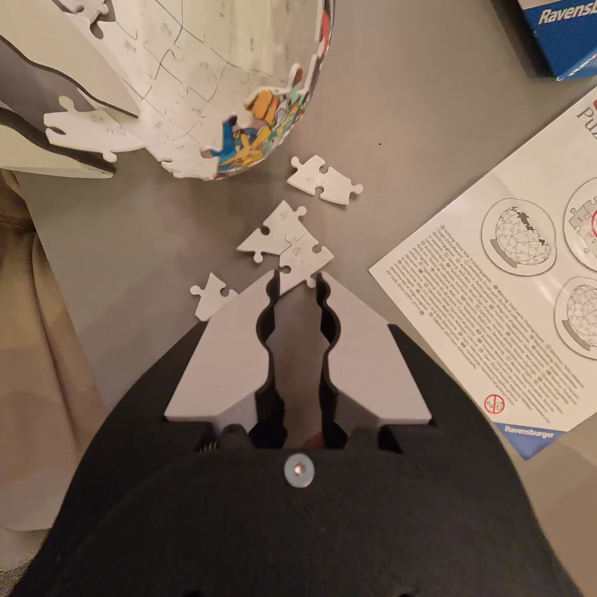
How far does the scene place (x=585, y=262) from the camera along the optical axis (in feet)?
0.52

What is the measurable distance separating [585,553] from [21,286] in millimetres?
401

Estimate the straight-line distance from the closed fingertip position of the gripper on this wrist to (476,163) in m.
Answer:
0.14

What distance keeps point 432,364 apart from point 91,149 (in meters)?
0.18

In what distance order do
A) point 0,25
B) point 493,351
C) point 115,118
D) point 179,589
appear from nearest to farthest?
point 179,589 → point 0,25 → point 115,118 → point 493,351

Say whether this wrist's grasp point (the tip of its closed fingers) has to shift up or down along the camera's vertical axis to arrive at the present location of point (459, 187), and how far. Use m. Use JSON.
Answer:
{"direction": "up", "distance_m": 0.057}

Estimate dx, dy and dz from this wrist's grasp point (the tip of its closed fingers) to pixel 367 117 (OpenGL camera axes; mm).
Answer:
(44, 102, -9)

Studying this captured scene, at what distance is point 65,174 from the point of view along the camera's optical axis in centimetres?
13.9

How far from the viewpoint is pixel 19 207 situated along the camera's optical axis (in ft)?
0.68

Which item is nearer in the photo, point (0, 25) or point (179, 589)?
point (179, 589)

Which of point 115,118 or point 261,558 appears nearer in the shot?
point 261,558

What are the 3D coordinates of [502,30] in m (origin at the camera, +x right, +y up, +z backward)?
(0.135, 0.178, -0.166)

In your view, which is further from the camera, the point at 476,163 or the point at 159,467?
the point at 476,163

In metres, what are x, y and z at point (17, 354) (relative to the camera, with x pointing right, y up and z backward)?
(-0.187, -0.037, -0.166)

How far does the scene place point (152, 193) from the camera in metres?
0.16

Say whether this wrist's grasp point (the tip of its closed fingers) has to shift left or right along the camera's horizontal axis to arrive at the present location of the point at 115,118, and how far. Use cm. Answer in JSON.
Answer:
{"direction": "left", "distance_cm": 9.8}

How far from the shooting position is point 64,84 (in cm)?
15.9

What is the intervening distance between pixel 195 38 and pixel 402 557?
0.23 m

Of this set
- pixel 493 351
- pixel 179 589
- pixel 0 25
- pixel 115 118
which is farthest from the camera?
pixel 493 351

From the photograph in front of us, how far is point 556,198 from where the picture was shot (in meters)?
0.16

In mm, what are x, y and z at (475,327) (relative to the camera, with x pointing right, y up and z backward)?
(110, -18, -155)

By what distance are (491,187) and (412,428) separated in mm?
171

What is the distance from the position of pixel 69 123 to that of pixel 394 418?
18.4 cm

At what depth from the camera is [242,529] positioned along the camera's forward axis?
0.04 m

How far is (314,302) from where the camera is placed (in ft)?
0.51

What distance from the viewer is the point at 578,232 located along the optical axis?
15.9cm

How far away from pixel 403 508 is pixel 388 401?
25 millimetres
